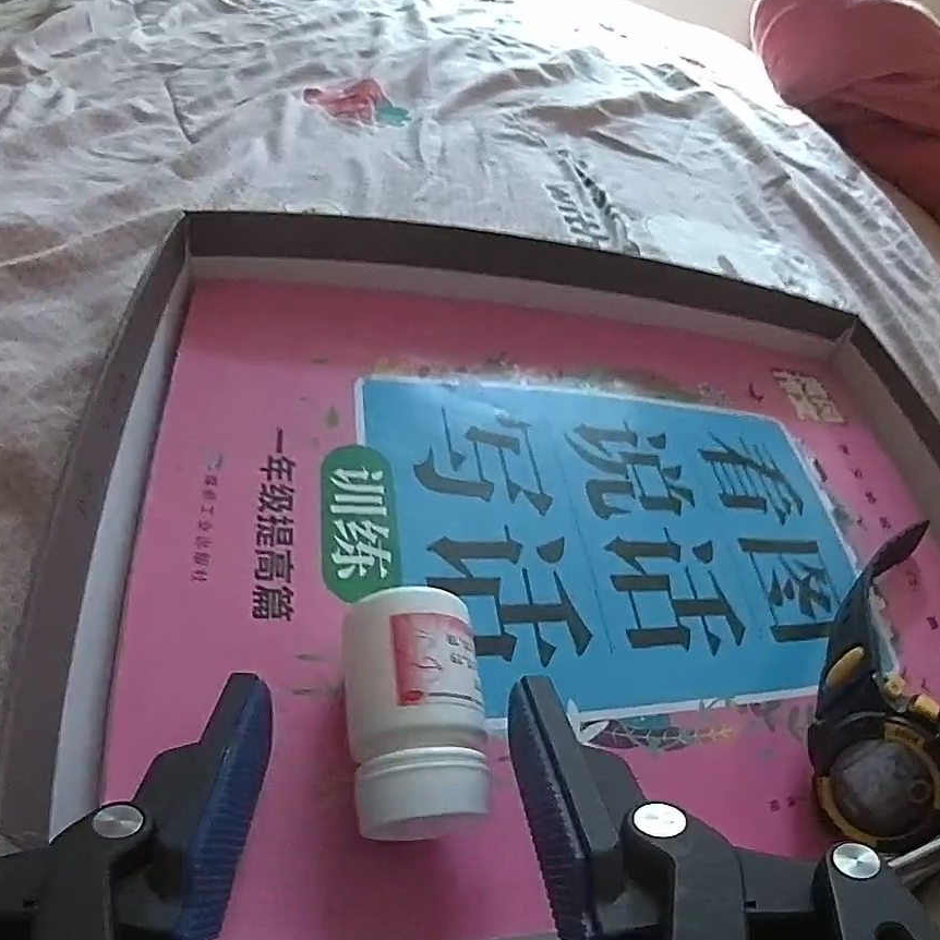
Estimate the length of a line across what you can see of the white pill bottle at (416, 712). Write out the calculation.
Physical span ≈ 2.6 cm
Opposite edges: (345, 721), (483, 705)
Span in the image = √((483 - 345)² + (721 - 705)²) = 139 px
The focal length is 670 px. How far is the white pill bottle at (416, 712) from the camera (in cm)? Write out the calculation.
Distance from the camera = focal length × physical span / span in the image = 670 × 2.6 / 139 = 12.5 cm
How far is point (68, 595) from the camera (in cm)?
12.7
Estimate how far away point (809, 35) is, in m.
0.638
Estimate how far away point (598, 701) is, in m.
0.151
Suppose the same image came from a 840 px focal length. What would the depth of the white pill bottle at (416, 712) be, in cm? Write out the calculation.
Distance from the camera = focal length × physical span / span in the image = 840 × 2.6 / 139 = 15.7 cm
